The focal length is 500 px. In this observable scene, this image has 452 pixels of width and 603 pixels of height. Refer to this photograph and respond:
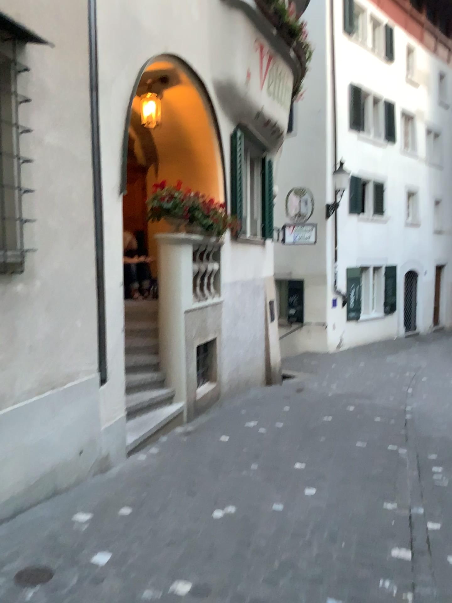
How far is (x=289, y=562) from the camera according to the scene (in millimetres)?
2799

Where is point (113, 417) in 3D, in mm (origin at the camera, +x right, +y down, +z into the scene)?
(-979, 1065, 4383)

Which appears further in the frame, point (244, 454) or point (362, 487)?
point (244, 454)

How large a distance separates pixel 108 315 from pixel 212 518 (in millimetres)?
1837

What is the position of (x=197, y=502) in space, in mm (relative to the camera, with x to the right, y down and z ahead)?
(-199, 1507, 3658)

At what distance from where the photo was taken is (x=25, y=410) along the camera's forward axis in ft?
10.7

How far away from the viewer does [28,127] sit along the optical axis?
3.28 meters

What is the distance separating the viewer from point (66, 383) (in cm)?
371

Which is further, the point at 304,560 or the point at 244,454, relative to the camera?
the point at 244,454

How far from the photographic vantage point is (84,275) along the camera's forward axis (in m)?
3.93

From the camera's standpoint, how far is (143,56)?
468 cm

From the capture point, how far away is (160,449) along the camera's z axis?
4.78 m

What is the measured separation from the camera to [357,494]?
397 centimetres

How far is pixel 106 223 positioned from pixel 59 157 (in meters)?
0.75

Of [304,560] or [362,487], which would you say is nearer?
[304,560]

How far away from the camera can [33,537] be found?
2.93 metres

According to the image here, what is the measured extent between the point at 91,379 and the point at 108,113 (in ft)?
7.31

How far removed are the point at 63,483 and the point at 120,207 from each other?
2318 millimetres

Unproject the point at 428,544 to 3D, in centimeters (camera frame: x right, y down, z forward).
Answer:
(129, 158, 319)

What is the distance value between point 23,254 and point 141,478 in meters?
2.03

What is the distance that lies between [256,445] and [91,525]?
211 cm

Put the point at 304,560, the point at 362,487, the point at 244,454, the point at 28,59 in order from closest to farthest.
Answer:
the point at 304,560 → the point at 28,59 → the point at 362,487 → the point at 244,454

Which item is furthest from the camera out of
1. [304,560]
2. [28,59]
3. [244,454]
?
[244,454]
